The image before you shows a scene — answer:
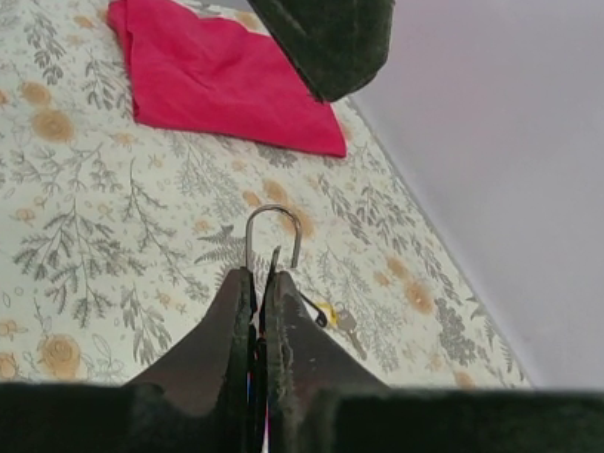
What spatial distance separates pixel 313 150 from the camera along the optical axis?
2.345 ft

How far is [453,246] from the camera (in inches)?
31.07

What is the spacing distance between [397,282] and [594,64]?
1.071 feet

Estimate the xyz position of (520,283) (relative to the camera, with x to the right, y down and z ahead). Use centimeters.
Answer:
(27.1, 7.1, 74.2)

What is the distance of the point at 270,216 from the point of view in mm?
611

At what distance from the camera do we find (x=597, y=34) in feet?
2.140

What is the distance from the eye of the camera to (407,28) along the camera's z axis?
824mm

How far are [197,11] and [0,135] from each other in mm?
384

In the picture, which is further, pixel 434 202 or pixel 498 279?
pixel 434 202

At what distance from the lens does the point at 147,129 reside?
1.902ft

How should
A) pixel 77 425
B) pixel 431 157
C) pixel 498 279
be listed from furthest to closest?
1. pixel 431 157
2. pixel 498 279
3. pixel 77 425

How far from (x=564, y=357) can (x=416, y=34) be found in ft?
1.516

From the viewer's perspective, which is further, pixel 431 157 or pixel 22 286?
pixel 431 157

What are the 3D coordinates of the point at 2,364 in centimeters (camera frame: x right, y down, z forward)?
(-19.8, 9.1, 37.0)

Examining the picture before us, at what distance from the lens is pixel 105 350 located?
0.419m

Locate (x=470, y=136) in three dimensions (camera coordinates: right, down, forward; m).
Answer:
(0.219, -0.118, 0.772)

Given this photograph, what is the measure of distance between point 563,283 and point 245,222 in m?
0.391

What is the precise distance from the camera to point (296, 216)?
634 mm

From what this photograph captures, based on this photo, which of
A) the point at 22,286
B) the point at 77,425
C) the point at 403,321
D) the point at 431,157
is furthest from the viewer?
the point at 431,157

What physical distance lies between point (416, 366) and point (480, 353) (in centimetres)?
11.8

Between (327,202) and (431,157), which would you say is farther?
(431,157)

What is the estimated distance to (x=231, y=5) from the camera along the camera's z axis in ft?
2.961

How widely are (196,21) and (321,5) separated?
2.174ft
